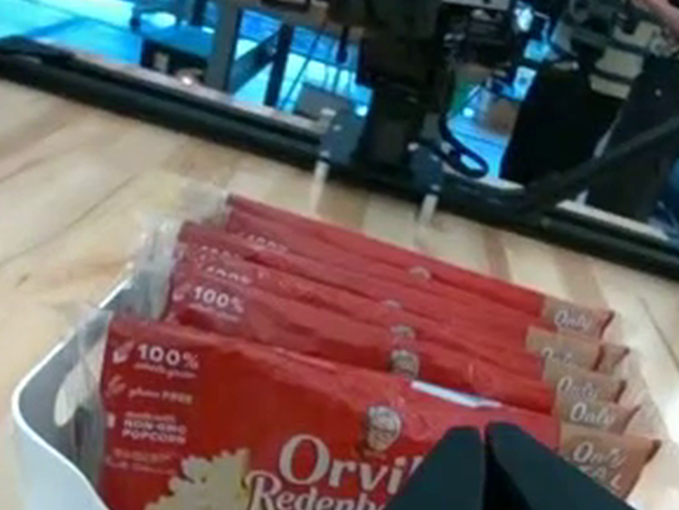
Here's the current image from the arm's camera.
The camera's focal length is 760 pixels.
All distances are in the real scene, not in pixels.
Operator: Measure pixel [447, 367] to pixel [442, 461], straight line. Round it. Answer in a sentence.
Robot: A string stretched from pixel [447, 367] to pixel [442, 461] would measure 18 centimetres.
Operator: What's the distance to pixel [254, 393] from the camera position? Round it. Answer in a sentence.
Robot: Relative to the camera, pixel [254, 393] sits at a depth of 23 centimetres.
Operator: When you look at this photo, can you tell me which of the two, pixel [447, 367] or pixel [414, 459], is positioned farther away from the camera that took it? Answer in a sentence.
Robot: Measured from the camera, the farther of pixel [447, 367] and pixel [414, 459] is pixel [447, 367].
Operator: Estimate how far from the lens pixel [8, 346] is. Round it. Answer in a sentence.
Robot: Along the camera's viewing axis, pixel [8, 346] is 44 centimetres out.
